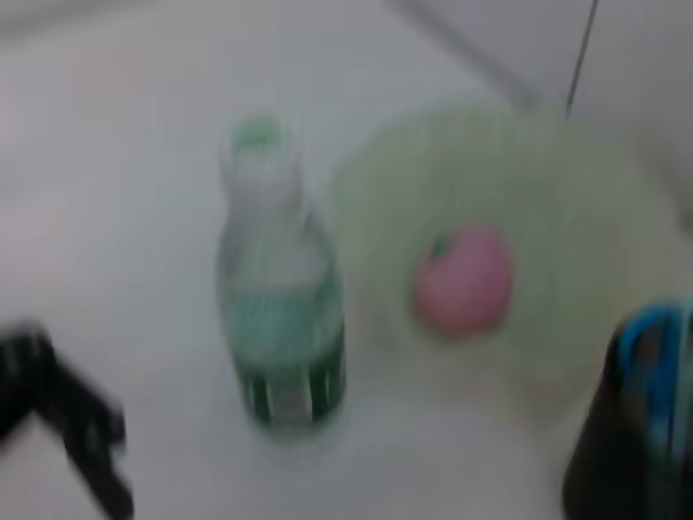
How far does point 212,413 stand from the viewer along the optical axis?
399mm

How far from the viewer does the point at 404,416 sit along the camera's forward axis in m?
0.395

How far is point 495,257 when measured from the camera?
416 mm

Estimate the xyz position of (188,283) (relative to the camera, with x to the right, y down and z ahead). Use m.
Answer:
(-0.118, 0.016, 0.472)

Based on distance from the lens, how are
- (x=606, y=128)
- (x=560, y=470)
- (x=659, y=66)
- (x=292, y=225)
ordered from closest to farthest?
(x=292, y=225) < (x=560, y=470) < (x=659, y=66) < (x=606, y=128)

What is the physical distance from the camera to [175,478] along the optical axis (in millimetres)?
372

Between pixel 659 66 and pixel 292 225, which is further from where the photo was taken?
pixel 659 66

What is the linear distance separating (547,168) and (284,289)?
272 mm

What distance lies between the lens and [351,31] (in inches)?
27.76

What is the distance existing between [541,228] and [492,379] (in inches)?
5.25

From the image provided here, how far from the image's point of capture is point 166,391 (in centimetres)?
41.1

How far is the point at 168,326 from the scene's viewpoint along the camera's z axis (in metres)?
0.446

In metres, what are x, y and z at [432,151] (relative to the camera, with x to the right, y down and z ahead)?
(0.058, -0.081, 0.484)

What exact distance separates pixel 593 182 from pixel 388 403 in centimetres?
21.6

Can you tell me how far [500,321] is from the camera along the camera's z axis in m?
0.412

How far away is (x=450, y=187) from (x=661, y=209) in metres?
0.148

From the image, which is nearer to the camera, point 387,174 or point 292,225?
point 292,225

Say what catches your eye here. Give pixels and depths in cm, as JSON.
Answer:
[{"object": "bottle", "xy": [280, 325], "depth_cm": 29.7}]
